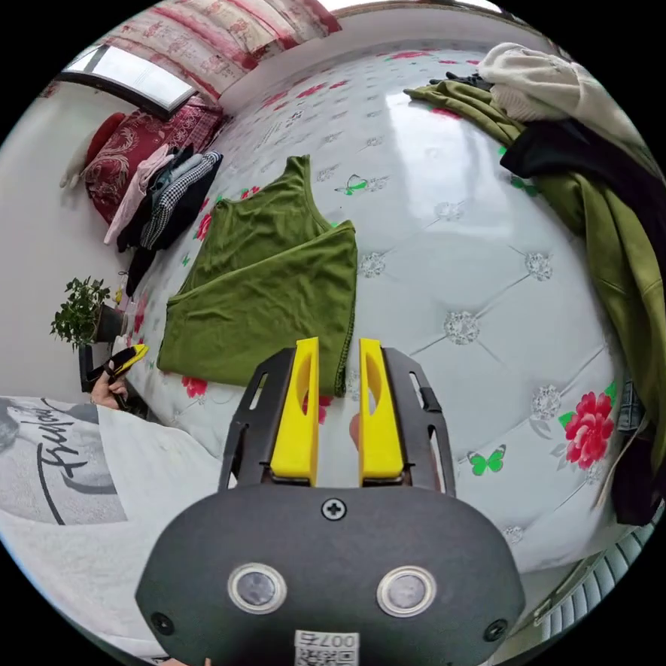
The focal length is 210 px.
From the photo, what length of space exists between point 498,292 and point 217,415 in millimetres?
431

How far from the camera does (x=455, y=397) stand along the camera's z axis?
0.578 feet

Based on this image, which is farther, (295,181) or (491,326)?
(295,181)

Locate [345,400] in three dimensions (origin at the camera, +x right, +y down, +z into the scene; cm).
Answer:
(1.4, 7.3, 22.3)

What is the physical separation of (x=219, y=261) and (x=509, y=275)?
0.48 metres

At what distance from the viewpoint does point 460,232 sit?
0.677ft

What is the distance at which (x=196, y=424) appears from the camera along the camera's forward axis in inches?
13.24

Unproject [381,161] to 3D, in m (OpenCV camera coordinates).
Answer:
(0.081, -0.284, 0.283)

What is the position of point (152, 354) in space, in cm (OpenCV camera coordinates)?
(-56.9, 6.0, 52.1)

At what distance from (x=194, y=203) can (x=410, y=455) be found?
2.891 feet

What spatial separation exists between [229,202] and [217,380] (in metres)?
0.45

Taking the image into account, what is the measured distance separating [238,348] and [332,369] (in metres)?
0.17

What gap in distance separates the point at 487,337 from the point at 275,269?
0.936ft

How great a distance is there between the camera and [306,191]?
334 mm

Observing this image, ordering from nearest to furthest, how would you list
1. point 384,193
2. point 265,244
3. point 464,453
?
point 464,453 → point 384,193 → point 265,244

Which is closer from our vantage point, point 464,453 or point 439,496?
point 439,496

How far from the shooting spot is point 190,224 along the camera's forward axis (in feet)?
2.00

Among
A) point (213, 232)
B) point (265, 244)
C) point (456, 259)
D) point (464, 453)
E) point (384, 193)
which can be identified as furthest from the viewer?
point (213, 232)

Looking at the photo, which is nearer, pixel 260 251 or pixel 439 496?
pixel 439 496

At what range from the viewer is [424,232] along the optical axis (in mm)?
225

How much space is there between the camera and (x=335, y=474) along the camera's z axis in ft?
0.67

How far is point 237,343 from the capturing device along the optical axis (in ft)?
1.04

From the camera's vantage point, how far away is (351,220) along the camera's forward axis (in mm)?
277
